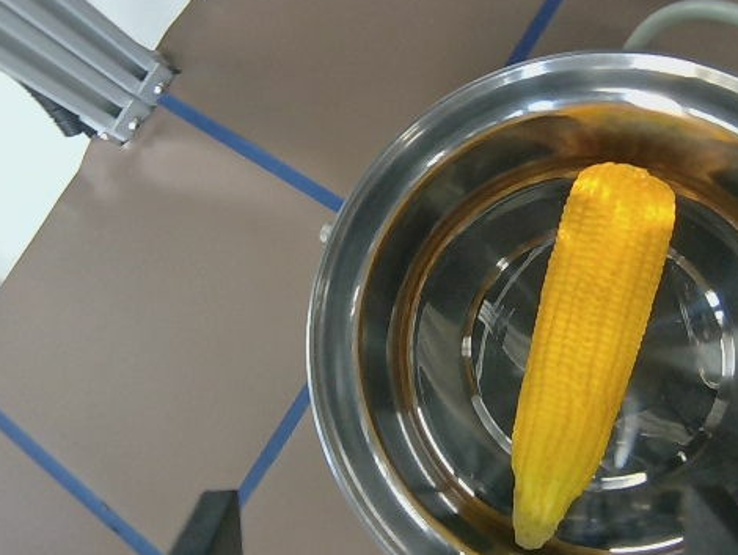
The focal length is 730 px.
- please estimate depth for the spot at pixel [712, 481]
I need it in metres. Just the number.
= 0.337
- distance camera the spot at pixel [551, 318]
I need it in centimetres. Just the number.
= 33.1
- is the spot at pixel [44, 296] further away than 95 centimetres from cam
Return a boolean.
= False
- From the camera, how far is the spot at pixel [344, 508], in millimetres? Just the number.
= 429
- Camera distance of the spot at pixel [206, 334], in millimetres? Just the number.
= 474
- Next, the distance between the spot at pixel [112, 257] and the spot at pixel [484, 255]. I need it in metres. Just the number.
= 0.266
